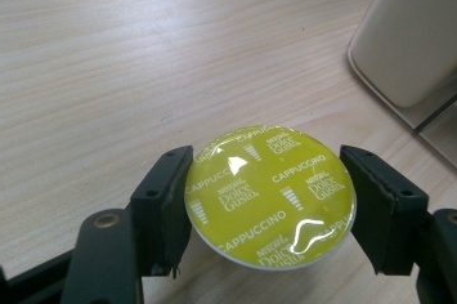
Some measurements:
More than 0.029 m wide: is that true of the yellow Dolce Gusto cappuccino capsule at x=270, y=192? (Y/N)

Y

